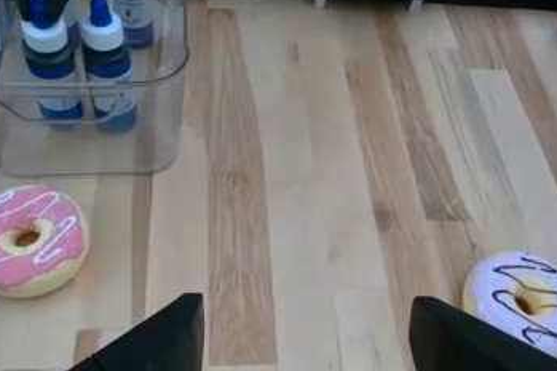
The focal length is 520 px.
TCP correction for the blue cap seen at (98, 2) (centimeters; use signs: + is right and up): (-12.0, 7.7)
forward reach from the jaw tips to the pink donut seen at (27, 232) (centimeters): 24.5
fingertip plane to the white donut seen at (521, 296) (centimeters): 23.0
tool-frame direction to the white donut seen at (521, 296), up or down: down
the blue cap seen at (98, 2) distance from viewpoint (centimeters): 34.5
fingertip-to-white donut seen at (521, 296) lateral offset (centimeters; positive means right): 17.4
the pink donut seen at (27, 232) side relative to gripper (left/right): left
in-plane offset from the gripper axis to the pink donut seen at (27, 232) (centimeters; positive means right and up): (-17.6, -7.5)
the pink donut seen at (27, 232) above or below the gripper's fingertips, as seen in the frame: above
